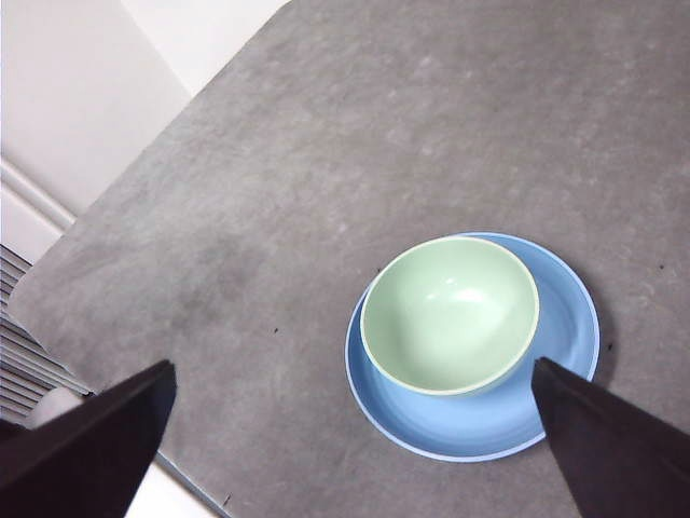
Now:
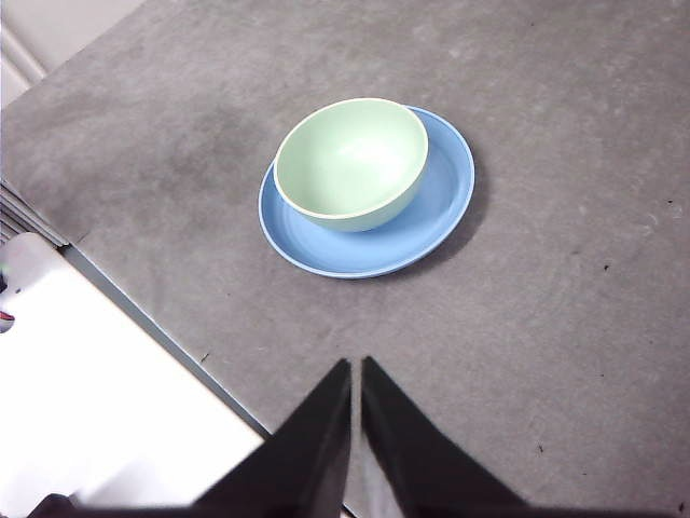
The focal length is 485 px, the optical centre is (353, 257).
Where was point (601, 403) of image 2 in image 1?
hidden
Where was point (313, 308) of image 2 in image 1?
[325, 432]
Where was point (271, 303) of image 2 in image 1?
[284, 432]
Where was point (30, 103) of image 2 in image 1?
[53, 260]
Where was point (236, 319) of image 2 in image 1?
[253, 455]
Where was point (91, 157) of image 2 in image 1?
[108, 304]
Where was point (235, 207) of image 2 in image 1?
[242, 335]
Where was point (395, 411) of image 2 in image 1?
on the gripper
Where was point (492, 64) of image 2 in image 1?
[463, 155]
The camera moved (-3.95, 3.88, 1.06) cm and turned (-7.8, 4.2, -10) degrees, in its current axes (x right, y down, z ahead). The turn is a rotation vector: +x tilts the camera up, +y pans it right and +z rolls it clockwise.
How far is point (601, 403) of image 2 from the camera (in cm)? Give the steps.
In image 1: hidden, so can't triangulate
Estimated depth ≈ 32.5 cm
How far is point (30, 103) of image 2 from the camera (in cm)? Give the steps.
In image 1: (53, 260)
Lens distortion: small
Corrected for the turn = (53, 260) rotated by (7.8, -4.2, 10) degrees = (6, 133)
Parallax in y = 133 − 103 = 30 px
Pixels from centre = 133 − 257 = -124 px
Depth = (focal length × move down − pixels from centre × move ahead) ÷ parallax = (485 × 3.88 − (-124) × 1.06) ÷ 30 = (1881.8 − (-131.44)) ÷ 30 = 2013.24 ÷ 30 = 67.1 cm
